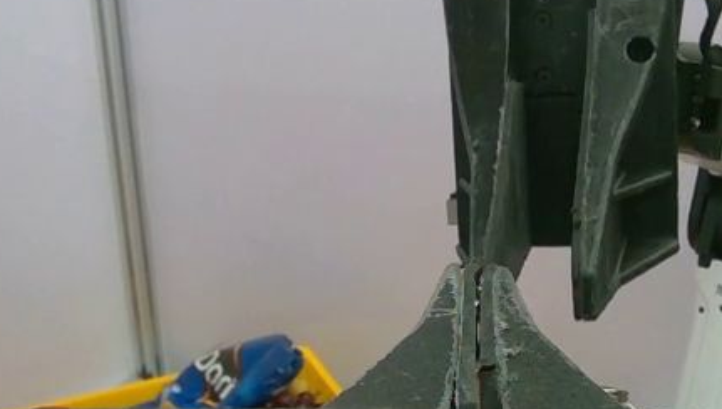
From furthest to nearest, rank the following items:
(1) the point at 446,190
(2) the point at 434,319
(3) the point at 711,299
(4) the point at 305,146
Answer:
(4) the point at 305,146 → (1) the point at 446,190 → (3) the point at 711,299 → (2) the point at 434,319

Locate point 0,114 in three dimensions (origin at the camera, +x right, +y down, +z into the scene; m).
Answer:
(-0.404, -0.103, 0.901)

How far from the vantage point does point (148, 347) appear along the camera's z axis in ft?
3.775

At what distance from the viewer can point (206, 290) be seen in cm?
109.5

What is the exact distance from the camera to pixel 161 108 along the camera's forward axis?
1.038 m

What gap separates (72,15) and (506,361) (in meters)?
0.999

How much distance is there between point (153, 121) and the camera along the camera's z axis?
1049 mm

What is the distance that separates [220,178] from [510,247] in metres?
0.862

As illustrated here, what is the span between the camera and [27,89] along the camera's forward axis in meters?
0.929

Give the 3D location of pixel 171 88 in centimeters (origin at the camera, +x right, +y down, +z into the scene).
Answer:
(-24.7, -15.6, 102.2)

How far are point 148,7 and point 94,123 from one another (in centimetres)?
17.0

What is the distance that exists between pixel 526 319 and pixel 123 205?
1.036 metres

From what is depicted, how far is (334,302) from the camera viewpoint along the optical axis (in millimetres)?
1012

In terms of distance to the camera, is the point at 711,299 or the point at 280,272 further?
the point at 280,272

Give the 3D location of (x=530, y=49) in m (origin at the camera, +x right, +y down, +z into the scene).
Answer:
(0.054, -0.050, 0.226)

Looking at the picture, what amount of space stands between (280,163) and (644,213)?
31.62 inches

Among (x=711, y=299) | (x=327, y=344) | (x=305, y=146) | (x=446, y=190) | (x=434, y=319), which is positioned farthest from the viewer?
(x=327, y=344)

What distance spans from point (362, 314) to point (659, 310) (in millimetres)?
392

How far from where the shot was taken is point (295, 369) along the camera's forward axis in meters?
0.874

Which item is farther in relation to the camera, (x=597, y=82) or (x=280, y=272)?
(x=280, y=272)

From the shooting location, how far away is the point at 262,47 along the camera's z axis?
37.53 inches

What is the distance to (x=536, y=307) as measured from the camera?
0.888m

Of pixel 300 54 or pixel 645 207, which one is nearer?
pixel 645 207
